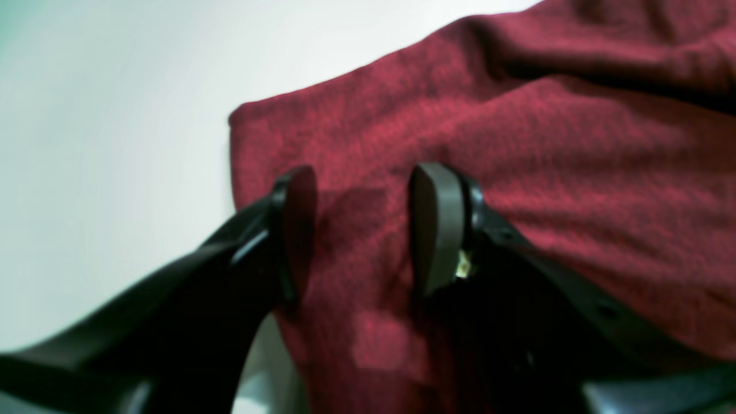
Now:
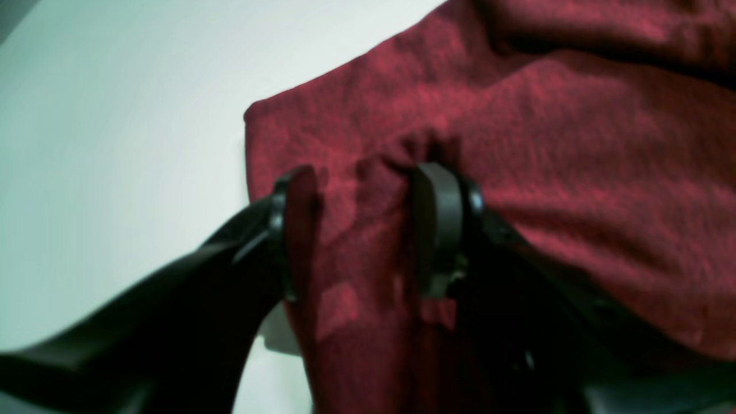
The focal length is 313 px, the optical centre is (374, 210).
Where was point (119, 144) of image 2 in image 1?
out of view
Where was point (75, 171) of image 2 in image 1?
out of view
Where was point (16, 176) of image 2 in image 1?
out of view
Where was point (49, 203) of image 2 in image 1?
out of view
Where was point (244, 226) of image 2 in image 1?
on the gripper
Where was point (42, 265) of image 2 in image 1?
out of view
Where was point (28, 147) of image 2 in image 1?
out of view
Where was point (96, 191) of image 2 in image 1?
out of view
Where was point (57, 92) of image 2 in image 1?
out of view
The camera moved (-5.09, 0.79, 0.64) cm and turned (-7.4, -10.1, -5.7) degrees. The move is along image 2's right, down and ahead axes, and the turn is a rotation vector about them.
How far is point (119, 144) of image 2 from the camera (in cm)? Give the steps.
Match in image 1: out of view, so can't triangulate
Depth by eye ~ 15.7 cm
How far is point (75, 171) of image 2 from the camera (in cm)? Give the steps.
Match in image 1: out of view, so can't triangulate
Depth by eye ~ 16.2 cm
